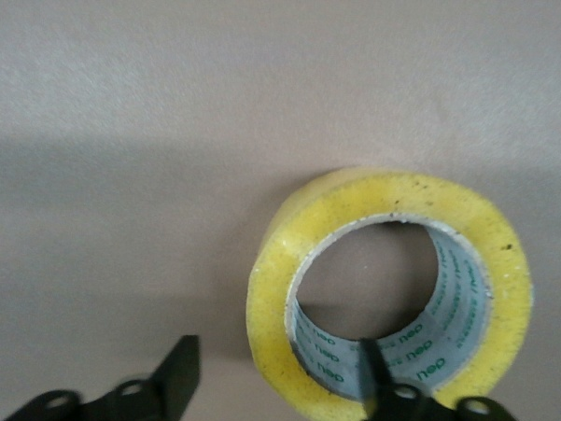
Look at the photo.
> The tape at 392,201 — how much sideways and how much up or down to line up? Reply in plain English.
Aiming the tool tip at the tape at 392,201 without moving forward requires 42 mm to the right and 75 mm up.
> How far is the tape at 392,201 from me, looking through this camera? Reply in plain English.
The tape at 392,201 appears at a camera distance of 125 mm.
